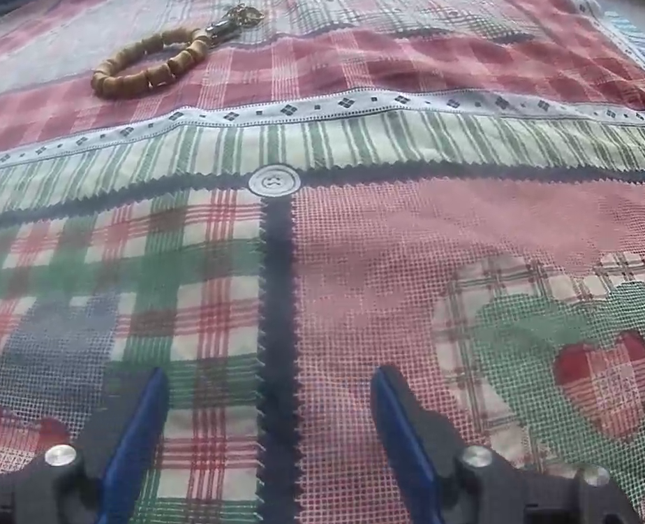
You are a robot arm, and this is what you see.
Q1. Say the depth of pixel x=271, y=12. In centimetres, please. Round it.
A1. Looks like 33 cm.

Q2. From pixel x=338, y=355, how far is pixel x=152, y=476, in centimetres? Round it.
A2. 7 cm

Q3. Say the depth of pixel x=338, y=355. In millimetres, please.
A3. 143 mm, roughly.

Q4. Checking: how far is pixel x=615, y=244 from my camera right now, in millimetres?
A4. Close to 172 mm.

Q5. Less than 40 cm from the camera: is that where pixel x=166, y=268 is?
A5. yes

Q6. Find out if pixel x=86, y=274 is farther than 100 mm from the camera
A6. yes

